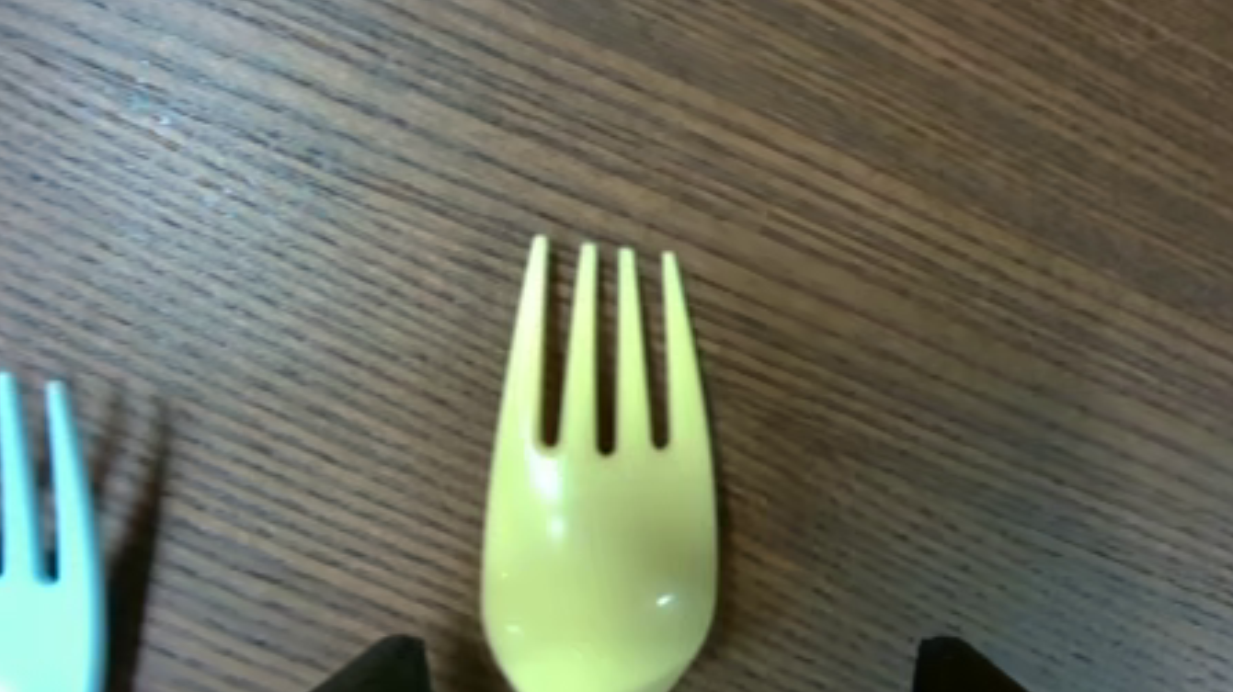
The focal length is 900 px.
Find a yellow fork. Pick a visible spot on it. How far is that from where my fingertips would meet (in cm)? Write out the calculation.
Where the fingertips would meet: pixel (671, 680), depth ≈ 9.5 cm
Yellow fork: pixel (602, 516), depth ≈ 10.6 cm
Forward = object depth − fingertip depth = 10.6 − 9.5 = 1.1 cm
Right of the fingertips ≈ -0.8 cm
Down from the fingertips ≈ -1.6 cm
Total distance = √(forward² + right² + down²) = √(1.1² + (-0.8)² + (-1.6)²) = 2.1 cm
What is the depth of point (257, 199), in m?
0.103
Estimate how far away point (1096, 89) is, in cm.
12.0
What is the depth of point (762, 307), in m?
0.113
